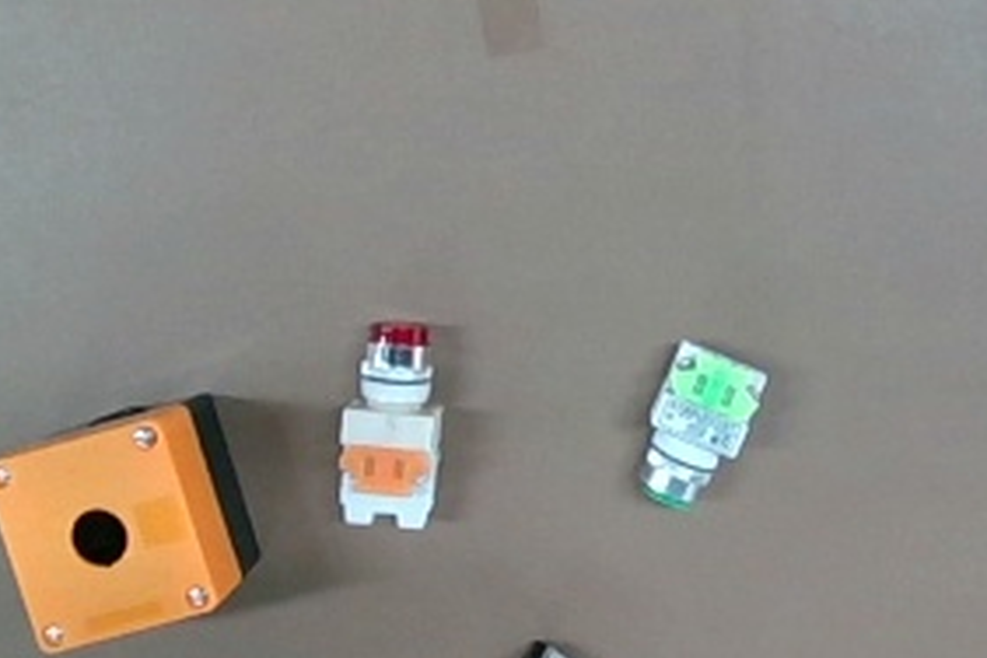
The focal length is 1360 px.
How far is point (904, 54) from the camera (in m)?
0.55
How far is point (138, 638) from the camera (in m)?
0.58
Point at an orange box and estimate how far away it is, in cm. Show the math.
Pixel: (124, 523)
Endpoints: (11, 560), (238, 490)
Span in the image = √((238 - 11)² + (560 - 490)²) = 238 px
True span ≈ 8.7 cm
Distance = focal length × true span / span in the image = 1360 × 8.7 / 238 = 49.7 cm
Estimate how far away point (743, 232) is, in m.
0.56
